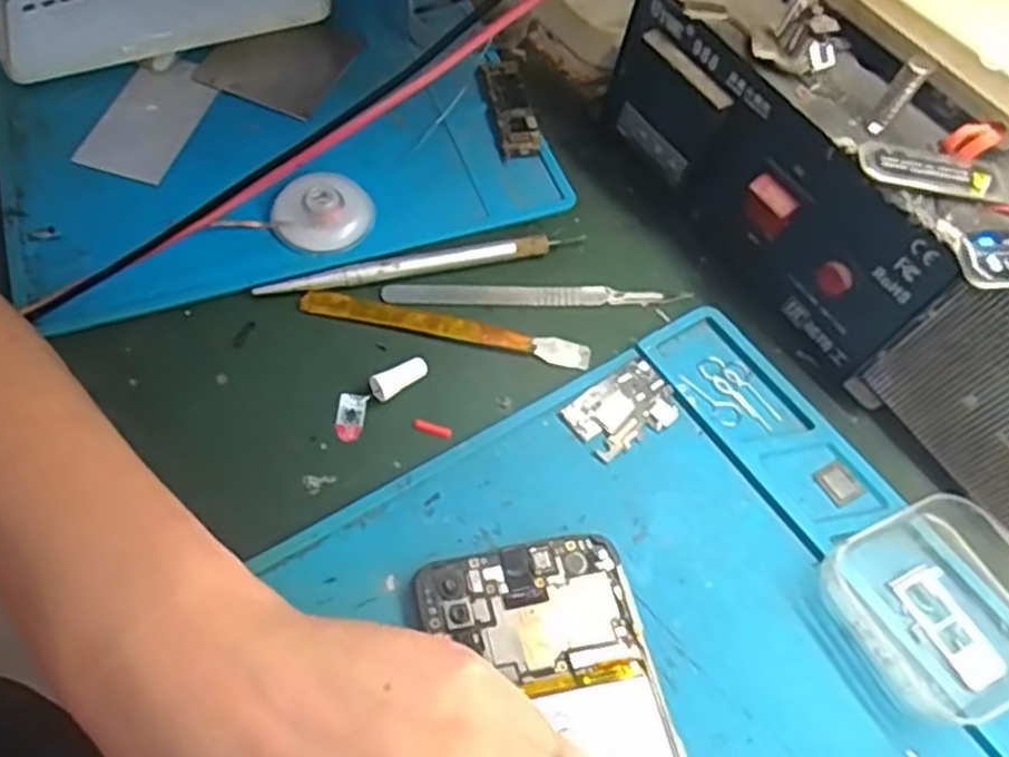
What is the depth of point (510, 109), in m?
0.381
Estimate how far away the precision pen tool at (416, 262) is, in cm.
33.9
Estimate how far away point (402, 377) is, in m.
0.306
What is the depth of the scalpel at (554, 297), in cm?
33.5
